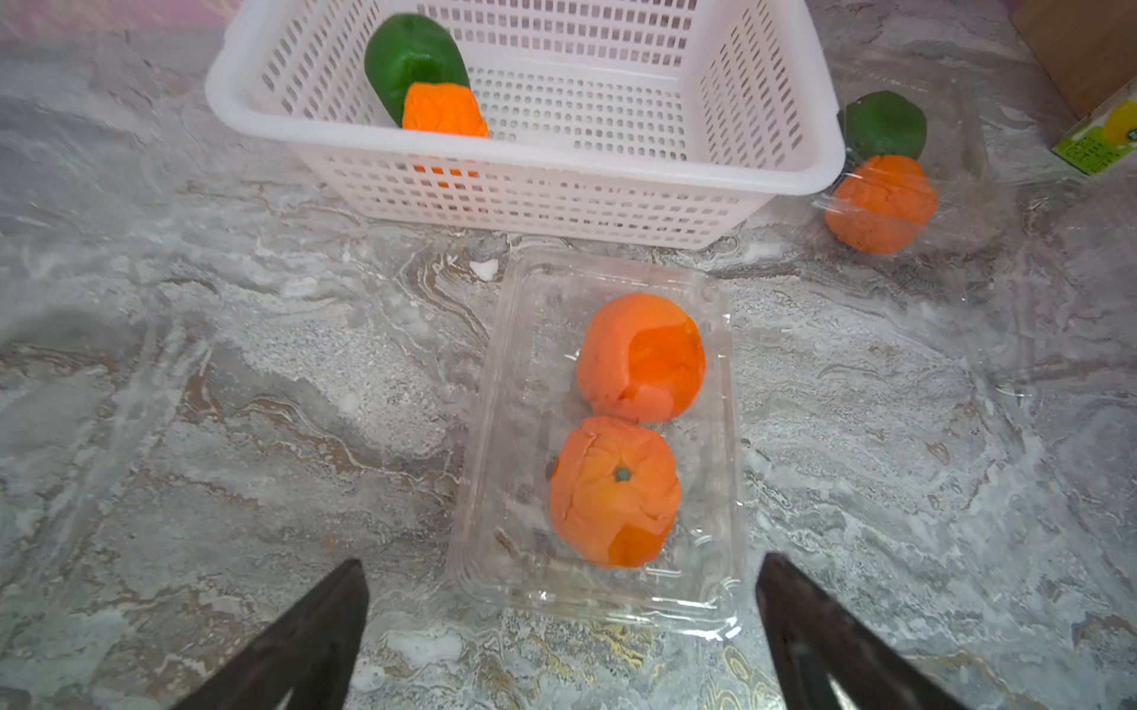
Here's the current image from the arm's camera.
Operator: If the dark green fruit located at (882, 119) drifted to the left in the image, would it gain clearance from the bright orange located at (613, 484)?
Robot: No
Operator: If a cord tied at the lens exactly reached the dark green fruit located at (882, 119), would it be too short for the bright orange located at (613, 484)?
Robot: No
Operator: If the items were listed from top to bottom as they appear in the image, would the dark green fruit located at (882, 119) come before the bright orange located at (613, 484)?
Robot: Yes
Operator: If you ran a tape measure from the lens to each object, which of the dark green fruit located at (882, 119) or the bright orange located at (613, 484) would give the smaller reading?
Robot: The bright orange
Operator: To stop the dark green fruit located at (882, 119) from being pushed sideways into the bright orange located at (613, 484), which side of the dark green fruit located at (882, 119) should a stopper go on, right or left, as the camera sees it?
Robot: Left
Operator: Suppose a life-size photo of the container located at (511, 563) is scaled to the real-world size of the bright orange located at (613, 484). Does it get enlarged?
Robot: No
